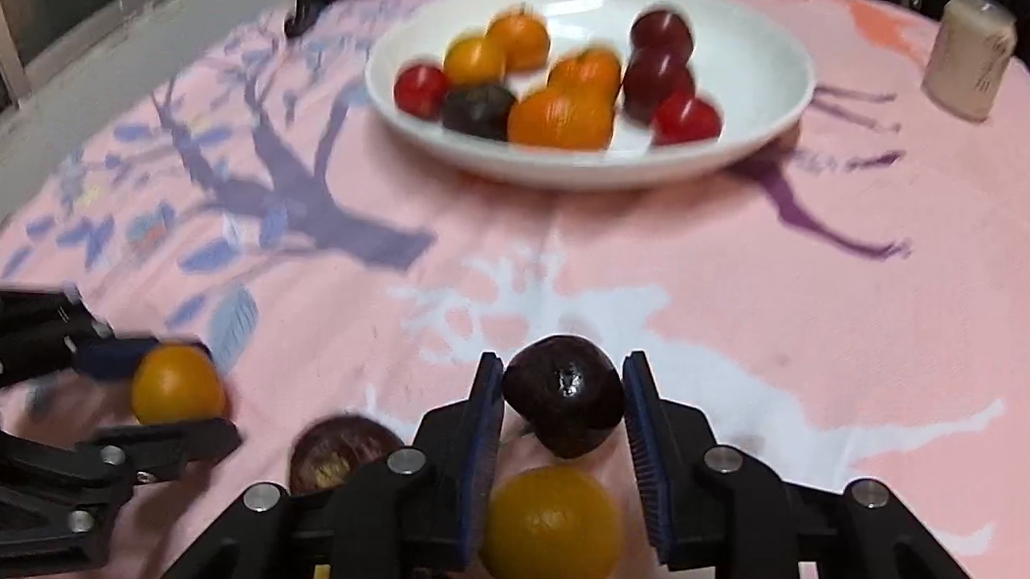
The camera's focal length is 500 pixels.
is the dark purple fruit at (566, 409) thinner than 6.3 cm across
[A] Yes [B] No
Answer: A
From this vantage point, how far off is the yellow-orange fruit at (551, 534)?
[A] 9.6 cm [B] 5.9 cm
Answer: A
please estimate depth for the dark purple fruit at (566, 409)
[A] 11.5 cm [B] 44.2 cm [C] 22.6 cm
Answer: A
